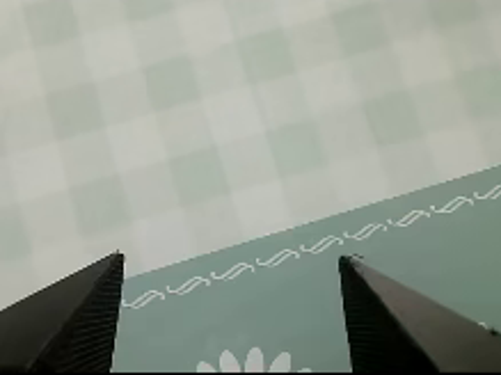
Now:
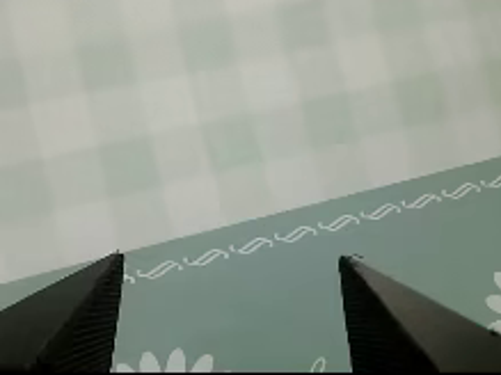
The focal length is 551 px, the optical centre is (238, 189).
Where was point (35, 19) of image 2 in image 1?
[108, 46]
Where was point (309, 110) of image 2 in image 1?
[371, 110]
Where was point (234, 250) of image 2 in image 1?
[305, 250]
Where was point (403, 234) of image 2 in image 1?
[477, 227]
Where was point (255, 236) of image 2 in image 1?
[324, 236]
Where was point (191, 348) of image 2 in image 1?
[267, 347]
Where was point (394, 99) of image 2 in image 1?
[458, 92]
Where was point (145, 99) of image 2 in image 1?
[210, 111]
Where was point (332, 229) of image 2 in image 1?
[403, 225]
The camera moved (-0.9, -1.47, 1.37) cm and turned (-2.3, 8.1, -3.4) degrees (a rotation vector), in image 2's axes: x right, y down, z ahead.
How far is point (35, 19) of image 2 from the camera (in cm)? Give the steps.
Match in image 1: (108, 46)
Lens distortion: small
Without the rotation = (108, 46) rotated by (2.3, -8.1, 3.4) degrees = (30, 5)
Shift in y = 5 − 19 = -14 px
Pixels from centre = 5 − 189 = -184 px
Depth = (focal length × move down − pixels from centre × move ahead) / shift = (551 × (-1.47) − (-184) × 1.37) / (-14) = (-809.97 − (-252.08)) / (-14) = -557.89 / (-14) = 39.8 cm
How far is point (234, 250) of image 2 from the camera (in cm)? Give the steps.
Match in image 1: (305, 250)
Lens distortion: small
Without the rotation = (305, 250) rotated by (2.3, -8.1, 3.4) degrees = (224, 229)
Shift in y = 229 − 250 = -21 px
Pixels from centre = 229 − 189 = 40 px
Depth = (focal length × move down − pixels from centre × move ahead) / shift = (551 × (-1.47) − 40 × 1.37) / (-21) = (-809.97 − 54.8) / (-21) = -864.77 / (-21) = 41.2 cm
